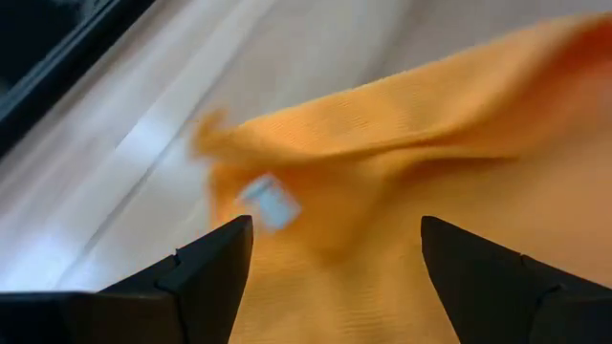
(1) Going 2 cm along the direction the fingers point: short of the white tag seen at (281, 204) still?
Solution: Yes.
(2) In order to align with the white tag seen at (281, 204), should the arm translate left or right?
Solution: Left.
